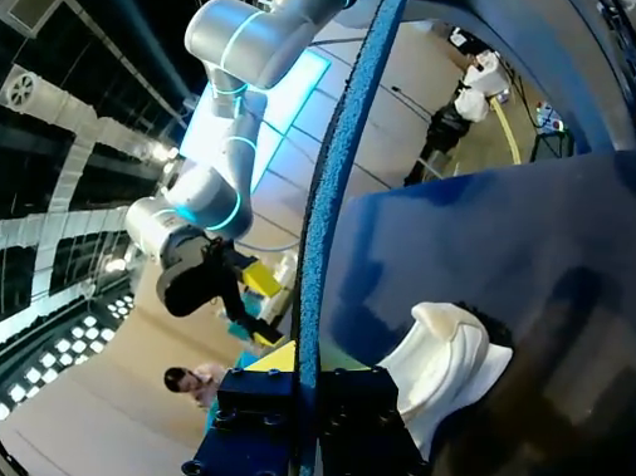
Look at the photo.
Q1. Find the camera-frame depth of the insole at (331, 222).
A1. about 2.9 inches

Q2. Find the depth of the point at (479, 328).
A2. about 8.3 inches

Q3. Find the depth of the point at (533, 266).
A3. about 9.3 inches

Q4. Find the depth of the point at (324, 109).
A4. about 81.2 inches

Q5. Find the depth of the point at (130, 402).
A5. about 54.6 inches

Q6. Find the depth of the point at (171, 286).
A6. about 11.3 inches

